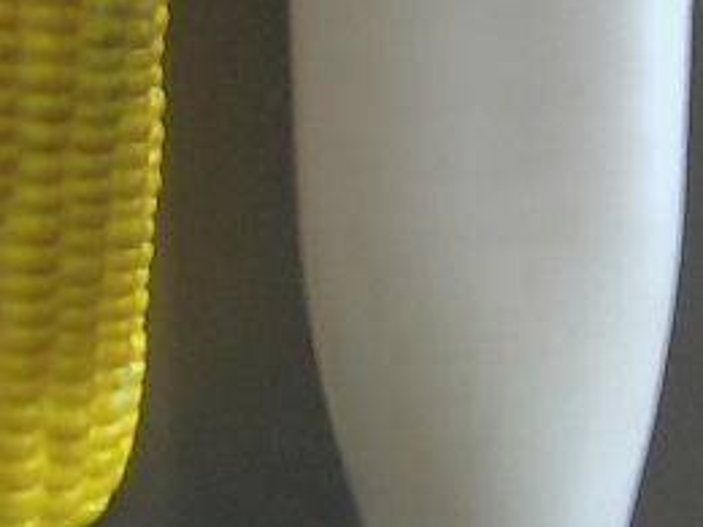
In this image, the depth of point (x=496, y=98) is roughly 0.10 meters.
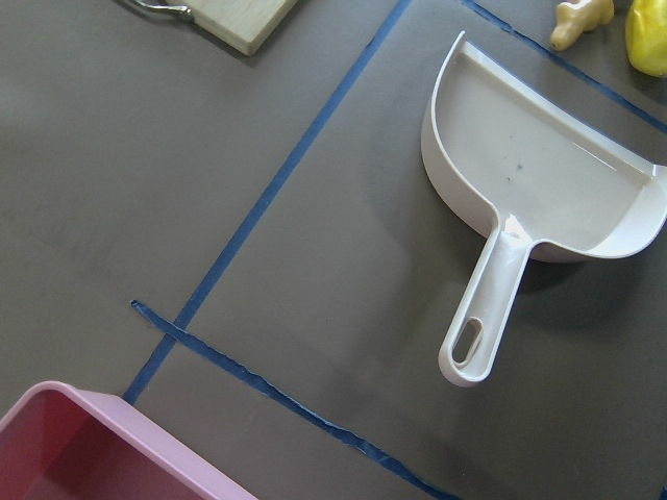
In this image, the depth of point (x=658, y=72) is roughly 0.46 meters.
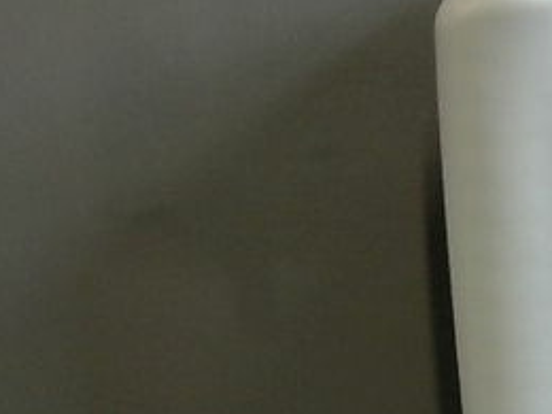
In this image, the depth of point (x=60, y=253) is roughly 0.27 meters.
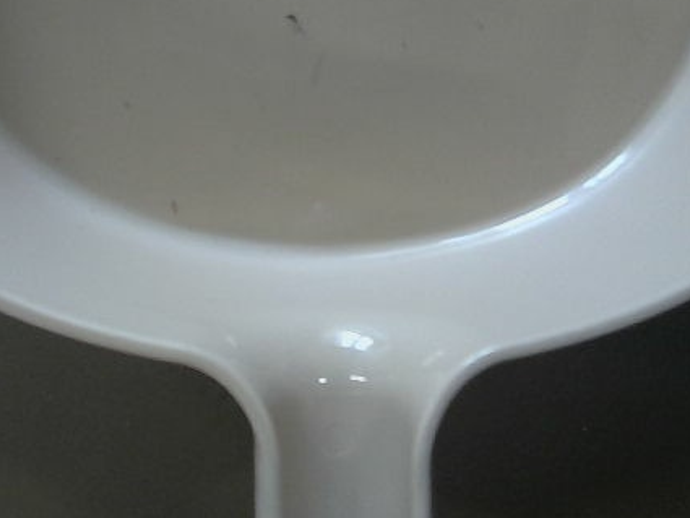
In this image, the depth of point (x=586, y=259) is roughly 0.17 meters.
